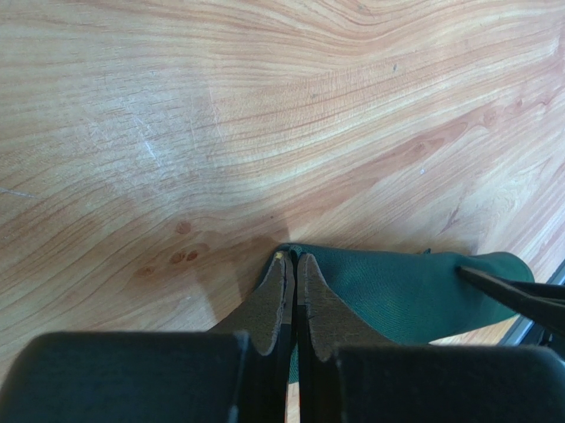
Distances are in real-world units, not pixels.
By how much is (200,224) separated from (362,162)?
0.283 feet

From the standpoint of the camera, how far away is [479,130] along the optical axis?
25.1 centimetres

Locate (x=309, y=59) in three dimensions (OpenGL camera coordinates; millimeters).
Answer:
(11, 58, -146)

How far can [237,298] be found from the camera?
15.3cm

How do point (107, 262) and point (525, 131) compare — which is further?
point (525, 131)

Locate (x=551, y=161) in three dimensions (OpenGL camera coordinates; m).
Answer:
(0.266, 0.049, -0.365)

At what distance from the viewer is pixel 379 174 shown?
19.2cm

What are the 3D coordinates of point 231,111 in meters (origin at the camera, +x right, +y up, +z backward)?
(-0.017, 0.034, -0.130)

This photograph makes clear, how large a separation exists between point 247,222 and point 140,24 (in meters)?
0.073

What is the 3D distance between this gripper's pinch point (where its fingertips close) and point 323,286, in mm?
44

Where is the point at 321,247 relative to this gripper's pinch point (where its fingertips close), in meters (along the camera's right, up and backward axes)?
(0.012, 0.004, -0.024)

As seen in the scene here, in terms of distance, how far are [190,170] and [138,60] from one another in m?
0.035

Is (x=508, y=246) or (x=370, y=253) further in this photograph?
(x=508, y=246)

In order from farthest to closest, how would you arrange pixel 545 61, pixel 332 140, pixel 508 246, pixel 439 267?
pixel 508 246 → pixel 545 61 → pixel 439 267 → pixel 332 140

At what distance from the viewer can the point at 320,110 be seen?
15.6 cm

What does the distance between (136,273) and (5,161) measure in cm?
4.8

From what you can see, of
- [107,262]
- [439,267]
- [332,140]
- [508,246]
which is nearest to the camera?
[107,262]

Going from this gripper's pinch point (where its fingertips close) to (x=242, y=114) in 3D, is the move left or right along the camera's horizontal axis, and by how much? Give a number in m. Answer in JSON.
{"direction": "left", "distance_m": 0.019}

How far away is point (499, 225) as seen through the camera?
31.8cm

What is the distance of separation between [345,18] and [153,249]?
0.115m

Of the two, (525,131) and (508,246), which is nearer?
(525,131)

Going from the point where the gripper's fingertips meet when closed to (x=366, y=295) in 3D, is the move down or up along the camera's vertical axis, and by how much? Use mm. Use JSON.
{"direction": "down", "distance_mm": 20}

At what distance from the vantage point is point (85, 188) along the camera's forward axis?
0.353 ft

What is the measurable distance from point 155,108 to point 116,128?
1.3 centimetres

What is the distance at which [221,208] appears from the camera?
0.137 meters

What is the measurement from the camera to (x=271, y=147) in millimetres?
145

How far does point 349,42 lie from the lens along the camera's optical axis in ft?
0.514
